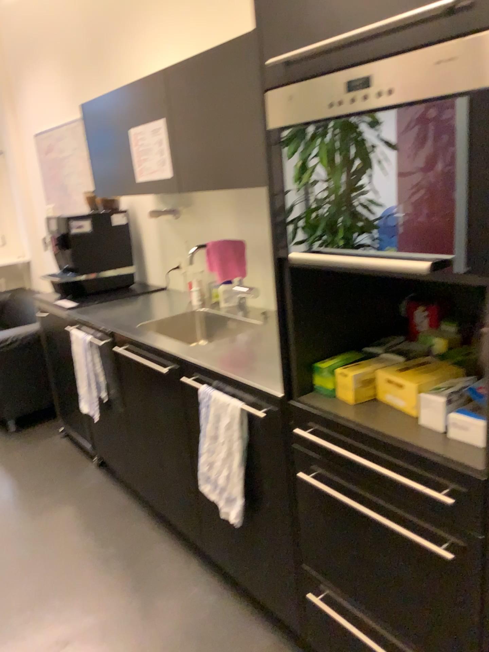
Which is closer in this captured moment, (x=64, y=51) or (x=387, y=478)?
(x=387, y=478)

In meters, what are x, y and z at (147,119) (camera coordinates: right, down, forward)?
(-0.40, -0.82, 2.23)

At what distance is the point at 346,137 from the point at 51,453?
8.83 ft

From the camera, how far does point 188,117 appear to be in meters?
1.98

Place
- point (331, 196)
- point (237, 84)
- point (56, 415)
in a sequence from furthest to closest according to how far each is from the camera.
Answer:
point (56, 415) → point (237, 84) → point (331, 196)

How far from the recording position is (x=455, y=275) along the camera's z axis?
0.98 metres

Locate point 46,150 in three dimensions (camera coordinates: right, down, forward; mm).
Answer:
(-1506, -1285, 4121)

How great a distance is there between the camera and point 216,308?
2.57 m

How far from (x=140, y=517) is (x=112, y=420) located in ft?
1.62

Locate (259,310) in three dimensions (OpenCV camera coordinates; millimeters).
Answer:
(71, -35, 2330)

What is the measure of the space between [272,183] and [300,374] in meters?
0.61

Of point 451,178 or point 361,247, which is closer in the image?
point 451,178

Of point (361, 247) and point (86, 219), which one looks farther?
point (86, 219)

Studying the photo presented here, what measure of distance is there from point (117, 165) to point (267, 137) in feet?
3.57

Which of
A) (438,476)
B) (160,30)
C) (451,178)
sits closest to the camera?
(451,178)

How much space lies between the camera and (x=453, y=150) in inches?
36.0

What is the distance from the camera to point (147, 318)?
2443mm

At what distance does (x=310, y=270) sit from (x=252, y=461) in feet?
2.20

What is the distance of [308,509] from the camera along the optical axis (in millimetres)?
1503

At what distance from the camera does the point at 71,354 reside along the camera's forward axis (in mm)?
2648

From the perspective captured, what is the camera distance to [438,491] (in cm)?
108

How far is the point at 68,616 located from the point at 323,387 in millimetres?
1319

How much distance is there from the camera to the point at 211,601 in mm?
1935
